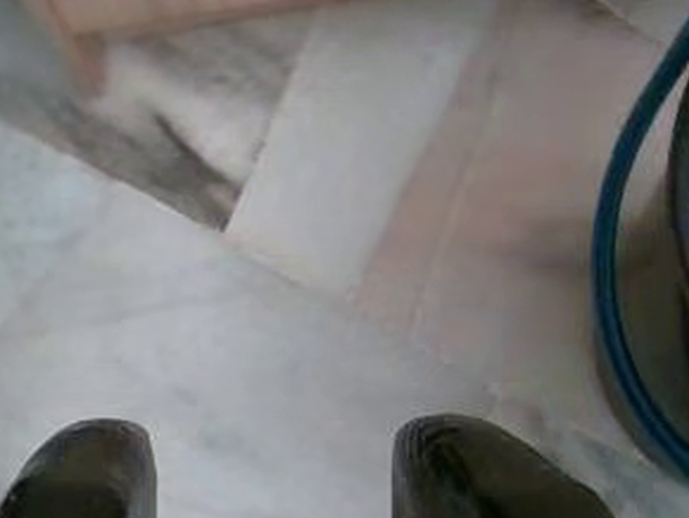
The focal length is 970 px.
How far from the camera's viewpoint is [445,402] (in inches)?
27.04

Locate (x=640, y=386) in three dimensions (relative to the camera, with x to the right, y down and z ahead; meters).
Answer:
(0.143, 0.064, 0.494)

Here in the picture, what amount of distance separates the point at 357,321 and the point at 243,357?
0.086 meters

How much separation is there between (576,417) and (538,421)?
2.5cm

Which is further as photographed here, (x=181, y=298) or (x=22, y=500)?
(x=181, y=298)

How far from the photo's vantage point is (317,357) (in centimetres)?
70.0

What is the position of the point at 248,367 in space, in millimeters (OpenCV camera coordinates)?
(-72, 79, 699)

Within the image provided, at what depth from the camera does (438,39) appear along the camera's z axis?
2.507 ft

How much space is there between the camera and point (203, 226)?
2.394ft

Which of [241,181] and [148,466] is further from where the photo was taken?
[241,181]

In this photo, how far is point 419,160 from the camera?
2.425ft

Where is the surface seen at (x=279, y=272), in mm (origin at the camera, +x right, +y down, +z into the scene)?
(-50, 10, 719)

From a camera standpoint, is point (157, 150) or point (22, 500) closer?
point (22, 500)

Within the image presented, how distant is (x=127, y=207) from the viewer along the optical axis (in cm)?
73.7

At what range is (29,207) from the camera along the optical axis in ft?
2.433

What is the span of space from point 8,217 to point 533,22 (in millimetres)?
424

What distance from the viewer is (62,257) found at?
2.390ft

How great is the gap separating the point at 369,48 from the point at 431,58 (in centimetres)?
4.7

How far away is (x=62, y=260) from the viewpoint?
28.66 inches

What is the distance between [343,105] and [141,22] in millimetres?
163

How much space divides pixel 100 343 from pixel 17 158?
0.556ft
